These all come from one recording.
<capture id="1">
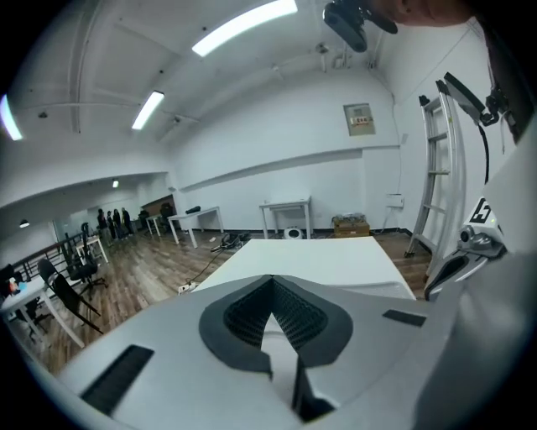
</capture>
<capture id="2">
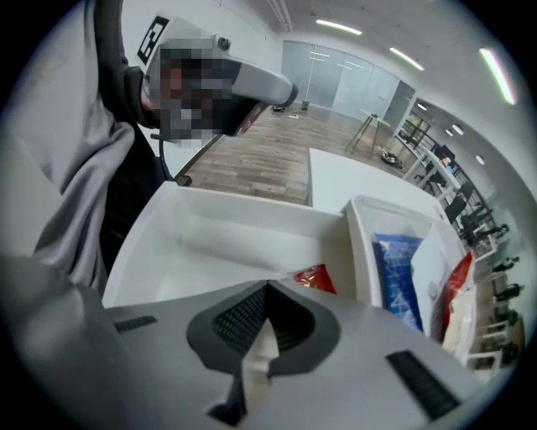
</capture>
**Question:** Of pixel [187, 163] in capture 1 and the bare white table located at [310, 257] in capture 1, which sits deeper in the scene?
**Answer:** pixel [187, 163] in capture 1

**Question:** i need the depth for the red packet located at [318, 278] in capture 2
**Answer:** 14 cm

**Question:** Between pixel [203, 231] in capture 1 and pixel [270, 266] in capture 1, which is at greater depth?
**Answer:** pixel [203, 231] in capture 1

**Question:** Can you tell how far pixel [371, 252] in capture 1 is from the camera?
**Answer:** 37 cm

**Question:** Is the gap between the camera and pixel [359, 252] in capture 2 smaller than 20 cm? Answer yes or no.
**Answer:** yes

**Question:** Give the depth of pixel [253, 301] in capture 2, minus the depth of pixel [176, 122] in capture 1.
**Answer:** -195 cm

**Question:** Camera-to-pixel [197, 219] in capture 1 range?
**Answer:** 358 cm

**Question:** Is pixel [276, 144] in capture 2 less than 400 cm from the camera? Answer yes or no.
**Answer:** yes

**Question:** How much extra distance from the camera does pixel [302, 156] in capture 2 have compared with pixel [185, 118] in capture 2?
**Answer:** 154 cm

